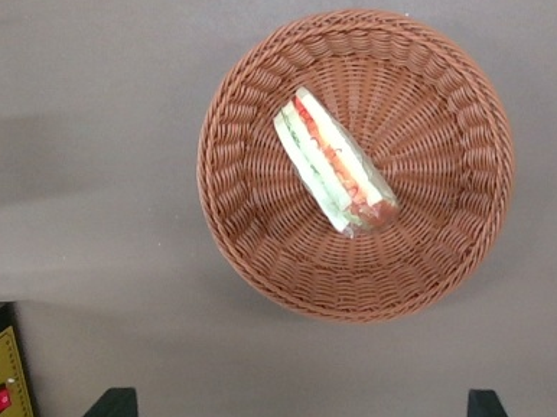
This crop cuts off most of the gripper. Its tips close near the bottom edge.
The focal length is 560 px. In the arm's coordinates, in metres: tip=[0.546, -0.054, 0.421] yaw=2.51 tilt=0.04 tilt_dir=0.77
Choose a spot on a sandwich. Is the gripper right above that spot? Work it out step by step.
Sandwich: at (334, 166)
Where the gripper would land: (334, 205)
Error right in the image ≈ 0.000 m
Error up in the image ≈ 0.029 m
Image right, in the arm's axes = (cos(yaw), sin(yaw)) = (cos(2.51), sin(2.51)) = (-0.807, 0.590)
Image up, in the arm's axes = (-sin(yaw), cos(yaw)) = (-0.590, -0.807)
Move = error right · image right + error up · image up = 0.000 · (-0.807, 0.590) + 0.029 · (-0.590, -0.807) = (-0.017, -0.023) m
Target = tip + move = (0.546, -0.054) + (-0.017, -0.023) = (0.529, -0.077) m
Distance to move = √((-0.017)² + (-0.023)²) = 0.029 m
Lined up (within 0.02 m)? 0.029 ≥ 0.02, so no
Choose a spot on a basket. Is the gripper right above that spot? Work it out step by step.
Basket: at (461, 153)
Where the gripper would land: (334, 205)
Error right in the image ≈ 0.124 m
Error up in the image ≈ 0.032 m
Image right, in the arm's axes = (cos(yaw), sin(yaw)) = (cos(2.51), sin(2.51)) = (-0.807, 0.590)
Image up, in the arm's axes = (-sin(yaw), cos(yaw)) = (-0.590, -0.807)
Move = error right · image right + error up · image up = 0.124 · (-0.807, 0.590) + 0.032 · (-0.590, -0.807) = (-0.119, 0.047) m
Target = tip + move = (0.546, -0.054) + (-0.119, 0.047) = (0.427, -0.007) m
Distance to move = √((-0.119)² + 0.047²) = 0.128 m
Lined up (within 0.02 m)? 0.128 ≥ 0.02, so no
